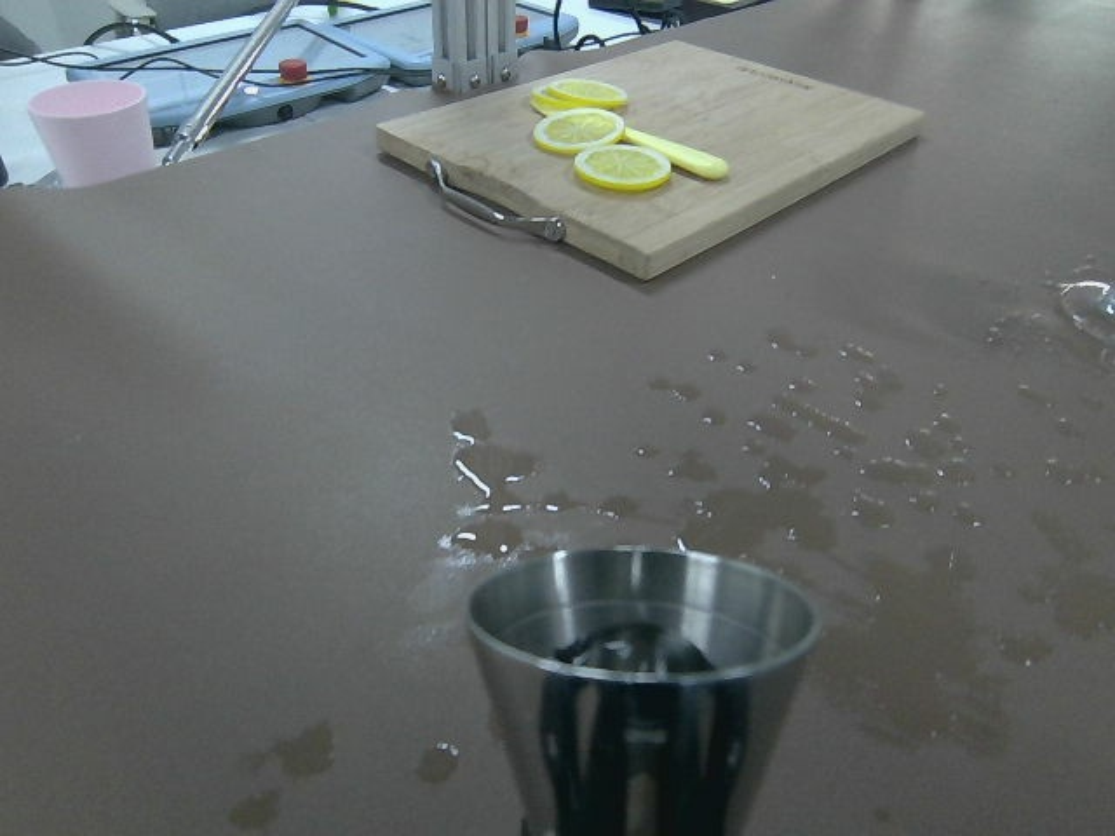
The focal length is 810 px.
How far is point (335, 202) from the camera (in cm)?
48.5
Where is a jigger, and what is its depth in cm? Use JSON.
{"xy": [648, 749], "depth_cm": 16.8}
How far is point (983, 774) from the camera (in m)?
0.227
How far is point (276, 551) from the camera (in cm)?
27.9
